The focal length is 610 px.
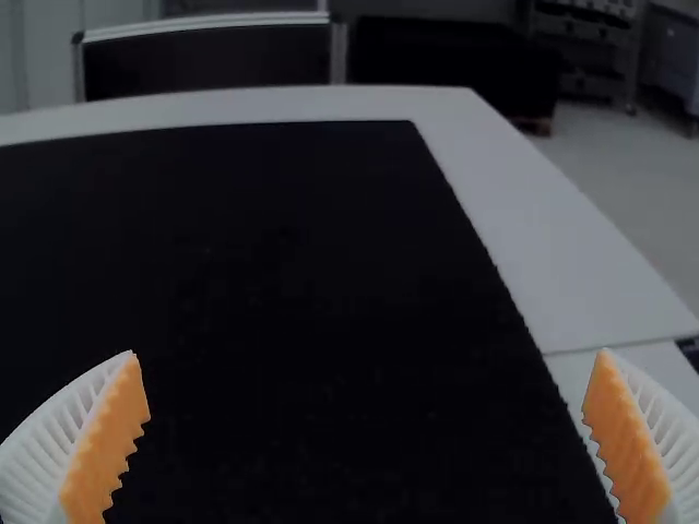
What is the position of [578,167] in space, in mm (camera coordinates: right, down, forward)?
(1130, -542, 2875)

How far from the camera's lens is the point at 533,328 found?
456 millimetres

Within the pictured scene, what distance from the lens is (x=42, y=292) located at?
1.494ft

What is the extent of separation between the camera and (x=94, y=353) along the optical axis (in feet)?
1.292

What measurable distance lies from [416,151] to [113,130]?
0.471 meters

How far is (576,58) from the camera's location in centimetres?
369.7

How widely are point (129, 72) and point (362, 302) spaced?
137.7 cm

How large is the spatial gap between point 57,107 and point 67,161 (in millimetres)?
396

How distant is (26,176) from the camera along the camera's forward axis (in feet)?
2.221

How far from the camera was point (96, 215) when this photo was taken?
578 millimetres

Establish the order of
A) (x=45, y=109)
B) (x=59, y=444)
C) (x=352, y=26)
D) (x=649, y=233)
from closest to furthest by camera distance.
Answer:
(x=59, y=444)
(x=45, y=109)
(x=649, y=233)
(x=352, y=26)

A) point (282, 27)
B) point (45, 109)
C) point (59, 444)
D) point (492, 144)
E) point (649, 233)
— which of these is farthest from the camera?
point (649, 233)

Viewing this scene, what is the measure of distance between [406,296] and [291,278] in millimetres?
95

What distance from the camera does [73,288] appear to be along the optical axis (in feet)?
1.513

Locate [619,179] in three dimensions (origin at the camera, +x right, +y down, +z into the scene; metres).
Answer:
(1.338, -0.479, 2.788)

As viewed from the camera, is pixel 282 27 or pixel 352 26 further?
pixel 352 26

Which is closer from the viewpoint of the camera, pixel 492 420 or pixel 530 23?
pixel 492 420

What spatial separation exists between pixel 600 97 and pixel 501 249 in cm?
406.1

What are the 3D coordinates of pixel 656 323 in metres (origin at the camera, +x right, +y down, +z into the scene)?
(0.260, 0.044, 0.464)

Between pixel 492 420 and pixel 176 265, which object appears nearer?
pixel 492 420

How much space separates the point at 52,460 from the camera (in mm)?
89

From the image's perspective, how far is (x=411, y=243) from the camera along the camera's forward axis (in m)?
0.548

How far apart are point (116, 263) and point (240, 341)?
0.540 ft
